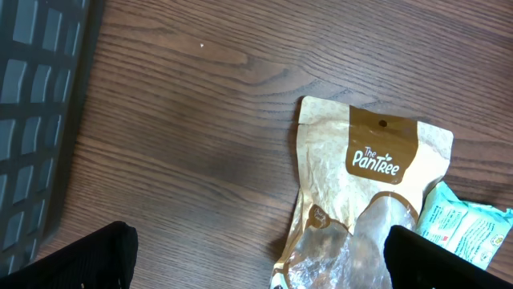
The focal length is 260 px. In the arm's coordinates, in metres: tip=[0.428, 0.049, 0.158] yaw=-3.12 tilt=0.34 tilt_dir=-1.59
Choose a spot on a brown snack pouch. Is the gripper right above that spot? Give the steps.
Brown snack pouch: pixel (374, 156)
Where the gripper would land: (254, 160)
Gap right in the image ≈ 0.105 m
Gap up in the image ≈ 0.009 m
Image right, in the arm's axes = (cos(yaw), sin(yaw)) = (cos(-3.12), sin(-3.12)) = (-1.000, -0.022)
Image up, in the arm's axes = (-sin(yaw), cos(yaw)) = (0.022, -1.000)
Move = gap right × image right + gap up × image up = 0.105 × (-1.000, -0.022) + 0.009 × (0.022, -1.000) = (-0.105, -0.011) m
New position = tip + move = (0.428, 0.049) + (-0.105, -0.011) = (0.323, 0.038) m
Distance to move = √((-0.105)² + (-0.011)²) = 0.106 m
Lined up (within 0.02 m)? 0.106 ≥ 0.02, so no
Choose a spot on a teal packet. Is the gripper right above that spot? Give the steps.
Teal packet: pixel (466, 225)
Where the gripper would land: (254, 160)
Gap right in the image ≈ 0.198 m
Gap up in the image ≈ -0.056 m
Image right, in the arm's axes = (cos(yaw), sin(yaw)) = (cos(-3.12), sin(-3.12)) = (-1.000, -0.022)
Image up, in the arm's axes = (-sin(yaw), cos(yaw)) = (0.022, -1.000)
Move = gap right × image right + gap up × image up = 0.198 × (-1.000, -0.022) + (-0.056) × (0.022, -1.000) = (-0.199, 0.052) m
New position = tip + move = (0.428, 0.049) + (-0.199, 0.052) = (0.229, 0.101) m
Distance to move = √((-0.199)² + 0.052²) = 0.206 m
Lined up (within 0.02 m)? 0.206 ≥ 0.02, so no
